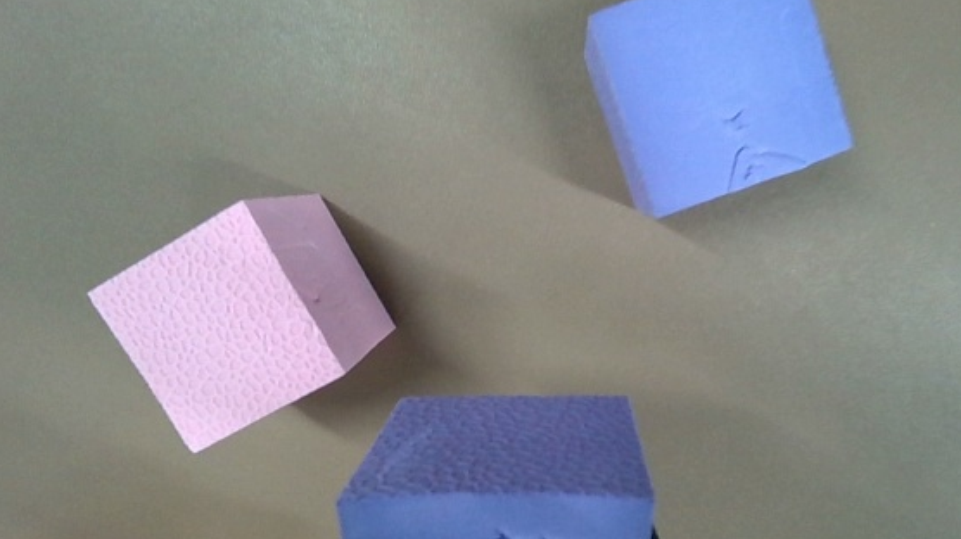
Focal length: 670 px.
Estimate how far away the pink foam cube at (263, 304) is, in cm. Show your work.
Real size ≈ 8.2 cm
Edges: (142, 378), (351, 251)
Apparent size = √((351 − 142)² + (378 − 251)²) = 245 px
Depth = focal length × real size ÷ apparent size = 670 × 8.2 ÷ 245 = 22.4 cm
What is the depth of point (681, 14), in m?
0.186
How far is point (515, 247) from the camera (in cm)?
26.0
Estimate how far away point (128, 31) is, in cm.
25.1
